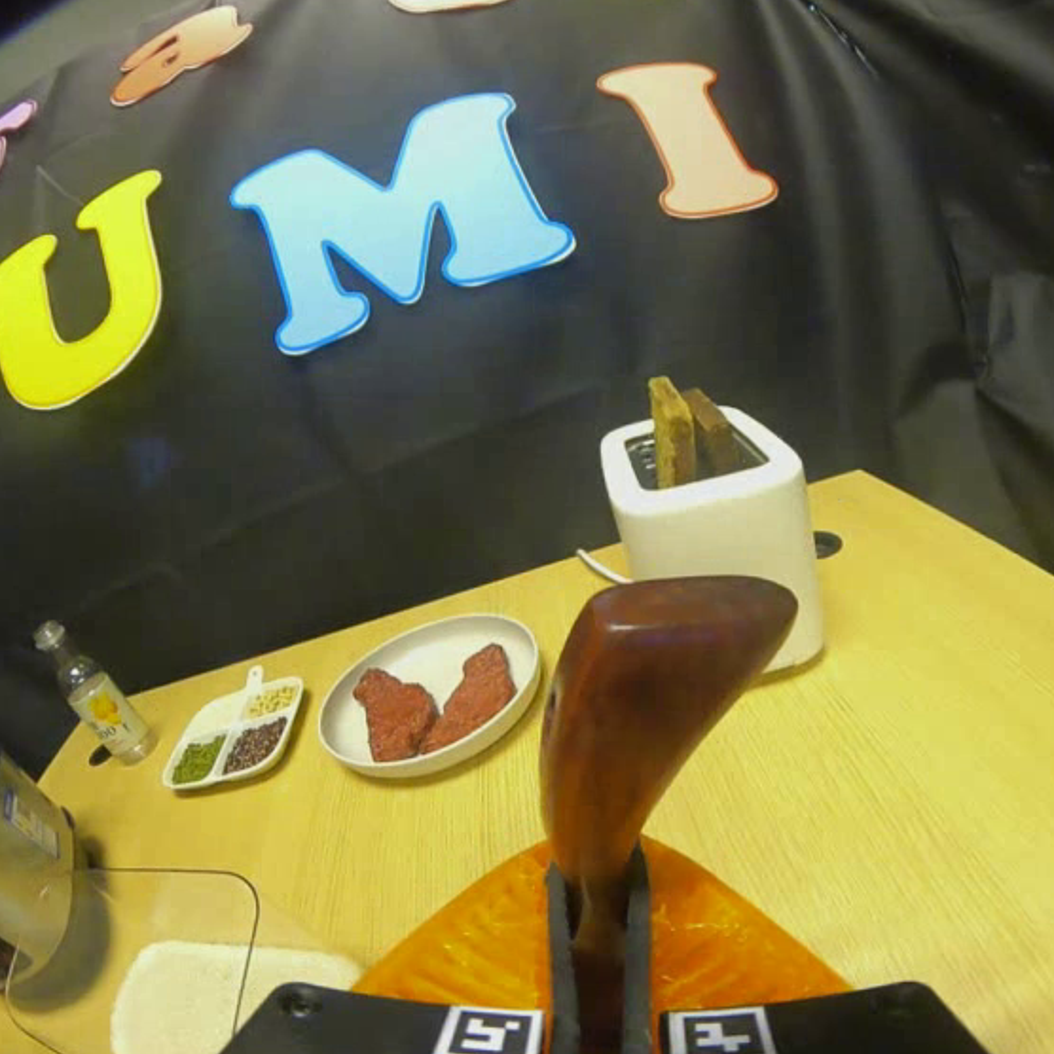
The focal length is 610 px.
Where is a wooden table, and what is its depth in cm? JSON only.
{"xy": [994, 781], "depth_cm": 25.4}
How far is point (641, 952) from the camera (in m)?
0.083
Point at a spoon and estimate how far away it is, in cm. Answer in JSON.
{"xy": [643, 708], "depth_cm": 8.3}
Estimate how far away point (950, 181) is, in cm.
52.7
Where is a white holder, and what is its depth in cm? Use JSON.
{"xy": [709, 527], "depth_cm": 32.7}
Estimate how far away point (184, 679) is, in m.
0.679
